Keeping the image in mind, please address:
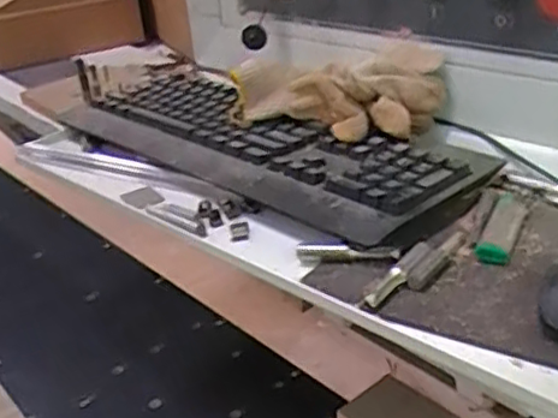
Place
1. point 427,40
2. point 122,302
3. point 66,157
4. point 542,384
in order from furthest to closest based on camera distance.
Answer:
point 122,302 > point 66,157 > point 427,40 > point 542,384

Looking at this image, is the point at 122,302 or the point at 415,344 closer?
the point at 415,344

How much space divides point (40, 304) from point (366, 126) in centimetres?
48.6

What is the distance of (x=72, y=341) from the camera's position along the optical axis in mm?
826

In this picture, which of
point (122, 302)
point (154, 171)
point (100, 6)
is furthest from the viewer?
point (100, 6)

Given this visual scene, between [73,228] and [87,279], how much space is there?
0.14 metres

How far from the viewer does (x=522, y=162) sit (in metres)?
0.59

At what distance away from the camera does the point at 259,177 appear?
1.974 ft

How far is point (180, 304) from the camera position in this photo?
86.3 cm

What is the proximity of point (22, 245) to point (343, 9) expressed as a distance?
1.917ft

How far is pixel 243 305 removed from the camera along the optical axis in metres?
2.06

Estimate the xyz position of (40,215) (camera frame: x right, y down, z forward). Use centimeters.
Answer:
(-34.3, 1.0, 108.9)

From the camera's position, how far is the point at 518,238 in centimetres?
51.3

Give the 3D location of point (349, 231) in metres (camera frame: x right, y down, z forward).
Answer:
(0.049, 0.016, 0.522)

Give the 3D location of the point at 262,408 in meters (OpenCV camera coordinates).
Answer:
(-0.015, 0.192, 0.715)

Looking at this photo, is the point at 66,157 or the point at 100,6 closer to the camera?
the point at 66,157

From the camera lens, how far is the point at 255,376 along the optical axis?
74.7cm

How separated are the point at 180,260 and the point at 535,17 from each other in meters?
1.80

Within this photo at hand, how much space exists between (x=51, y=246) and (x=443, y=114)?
605 mm

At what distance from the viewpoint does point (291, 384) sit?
2.420ft

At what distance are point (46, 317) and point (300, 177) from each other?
0.43m

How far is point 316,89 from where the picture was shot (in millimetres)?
652

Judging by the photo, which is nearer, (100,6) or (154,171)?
(154,171)
